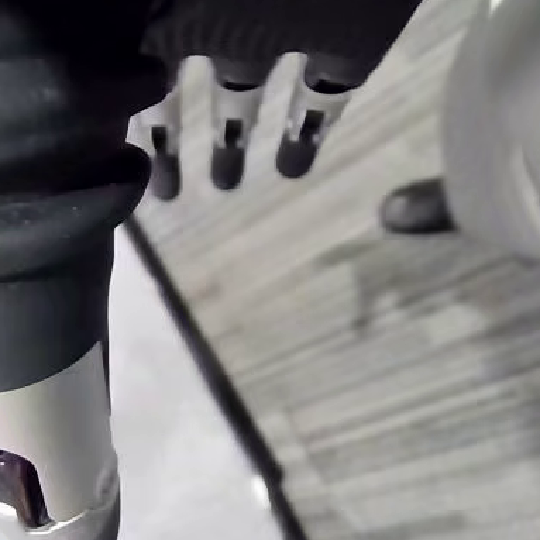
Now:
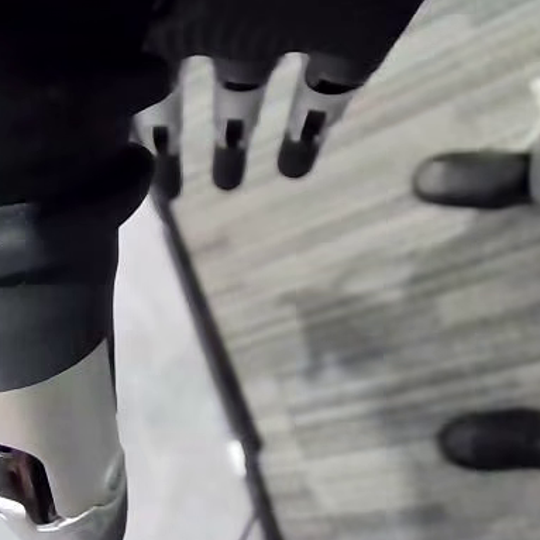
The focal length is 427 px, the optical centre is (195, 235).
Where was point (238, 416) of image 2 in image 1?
[255, 450]
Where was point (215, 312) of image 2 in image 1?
[218, 354]
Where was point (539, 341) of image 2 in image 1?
[527, 352]
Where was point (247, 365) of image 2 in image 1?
[257, 401]
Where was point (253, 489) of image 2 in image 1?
[280, 517]
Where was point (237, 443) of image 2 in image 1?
[258, 476]
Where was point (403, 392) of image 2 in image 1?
[407, 412]
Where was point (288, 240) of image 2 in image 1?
[276, 278]
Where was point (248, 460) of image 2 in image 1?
[272, 490]
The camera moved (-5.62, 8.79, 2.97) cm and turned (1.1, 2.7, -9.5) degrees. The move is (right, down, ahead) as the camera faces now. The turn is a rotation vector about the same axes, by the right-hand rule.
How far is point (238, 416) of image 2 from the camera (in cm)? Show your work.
In image 1: (255, 450)
Lens distortion: small
Corrected for the turn = (255, 450) rotated by (-1.1, -2.7, 9.5) degrees = (198, 465)
Disparity in y = 465 - 416 = 49 px
Pixels from centre = 465 - 235 = 230 px
Depth = (focal length * move down - pixels from centre * move ahead) / disparity = (427 * 8.79 - 230 * 2.97) / 49 = (3753.33 - 683.1) / 49 = 3070.23 / 49 = 62.7 cm
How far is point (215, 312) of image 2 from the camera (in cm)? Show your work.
In image 1: (218, 354)
Lens distortion: small
Corrected for the turn = (218, 354) rotated by (-1.1, -2.7, 9.5) degrees = (177, 363)
Disparity in y = 363 - 312 = 51 px
Pixels from centre = 363 - 235 = 128 px
Depth = (focal length * move down - pixels from centre * move ahead) / disparity = (427 * 8.79 - 128 * 2.97) / 51 = (3753.33 - 380.16) / 51 = 3373.17 / 51 = 66.1 cm
